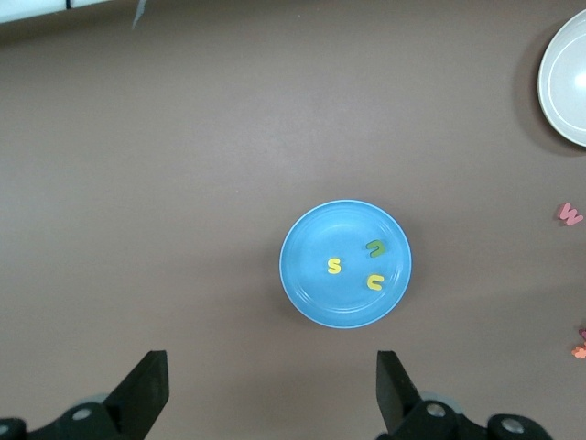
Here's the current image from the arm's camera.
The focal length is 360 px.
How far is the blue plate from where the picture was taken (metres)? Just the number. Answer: 0.548
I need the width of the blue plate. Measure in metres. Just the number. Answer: 0.196
